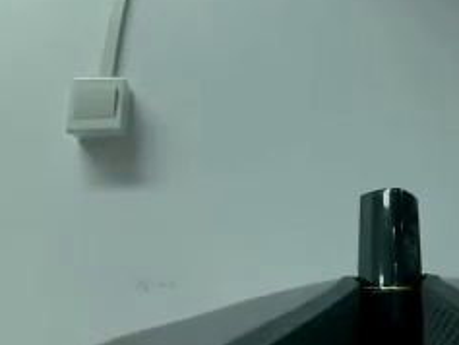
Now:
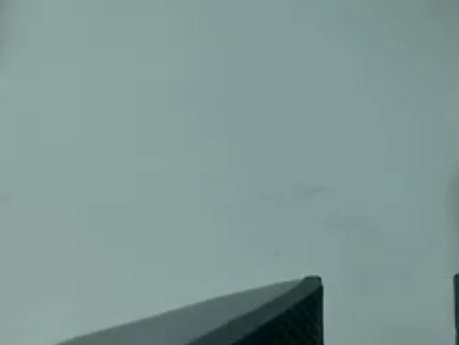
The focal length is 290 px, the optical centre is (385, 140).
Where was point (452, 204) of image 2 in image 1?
out of view
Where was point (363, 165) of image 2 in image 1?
[450, 228]
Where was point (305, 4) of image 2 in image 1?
[388, 102]
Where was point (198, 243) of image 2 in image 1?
hidden
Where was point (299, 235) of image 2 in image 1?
hidden
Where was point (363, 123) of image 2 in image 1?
[446, 192]
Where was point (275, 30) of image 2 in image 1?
[369, 129]
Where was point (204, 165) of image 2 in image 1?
[331, 244]
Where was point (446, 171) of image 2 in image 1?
out of view
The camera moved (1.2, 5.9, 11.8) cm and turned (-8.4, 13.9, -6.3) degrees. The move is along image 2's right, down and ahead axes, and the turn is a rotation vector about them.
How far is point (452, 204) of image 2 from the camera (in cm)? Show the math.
In image 1: out of view, so can't triangulate
Estimated depth: about 73.7 cm
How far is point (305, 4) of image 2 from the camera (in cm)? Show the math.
In image 1: (388, 102)
Lens distortion: too large to triangulate
Estimated depth: about 47.9 cm
